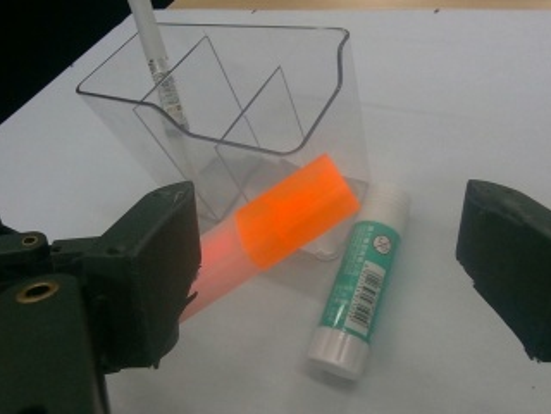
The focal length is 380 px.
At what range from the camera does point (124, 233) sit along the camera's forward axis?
75 mm

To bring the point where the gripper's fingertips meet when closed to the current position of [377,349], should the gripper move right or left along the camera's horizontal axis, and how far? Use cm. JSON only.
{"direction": "right", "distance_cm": 3.1}

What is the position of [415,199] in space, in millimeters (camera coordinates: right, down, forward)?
(82, -5, 213)

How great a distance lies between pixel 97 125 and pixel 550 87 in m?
0.379

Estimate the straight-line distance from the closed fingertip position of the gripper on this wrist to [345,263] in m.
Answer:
0.071

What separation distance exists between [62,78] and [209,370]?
0.423 metres

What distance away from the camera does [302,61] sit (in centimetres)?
17.9

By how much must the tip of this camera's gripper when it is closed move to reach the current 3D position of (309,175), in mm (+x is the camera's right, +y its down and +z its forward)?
(-6, -17, 13)

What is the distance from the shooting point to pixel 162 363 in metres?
0.201

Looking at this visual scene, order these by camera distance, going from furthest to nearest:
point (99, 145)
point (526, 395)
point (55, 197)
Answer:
point (99, 145) → point (55, 197) → point (526, 395)

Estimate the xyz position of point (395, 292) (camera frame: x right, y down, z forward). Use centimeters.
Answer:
(6.0, 4.3, 18.4)

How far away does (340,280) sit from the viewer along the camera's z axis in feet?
0.568

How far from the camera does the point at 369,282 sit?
16.8cm

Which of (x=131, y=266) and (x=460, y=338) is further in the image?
(x=460, y=338)

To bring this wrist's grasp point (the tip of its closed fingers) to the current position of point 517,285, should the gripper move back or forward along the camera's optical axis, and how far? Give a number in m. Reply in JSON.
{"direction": "back", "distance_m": 0.035}

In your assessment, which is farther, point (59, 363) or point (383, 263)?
point (383, 263)

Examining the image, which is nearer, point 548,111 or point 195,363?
point 195,363

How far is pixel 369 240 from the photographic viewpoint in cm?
17.8

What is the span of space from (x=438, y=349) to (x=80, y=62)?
506 millimetres

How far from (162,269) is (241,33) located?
0.145 m

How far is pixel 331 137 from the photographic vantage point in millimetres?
161

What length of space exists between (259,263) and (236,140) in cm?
7.5

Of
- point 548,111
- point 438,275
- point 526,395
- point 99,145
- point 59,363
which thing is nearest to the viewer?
point 59,363

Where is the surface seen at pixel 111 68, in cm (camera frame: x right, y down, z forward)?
(-8.7, -7.4, 20.4)

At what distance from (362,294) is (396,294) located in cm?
3.0

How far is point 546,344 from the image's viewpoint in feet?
0.231

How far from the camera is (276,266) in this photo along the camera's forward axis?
8.47 inches
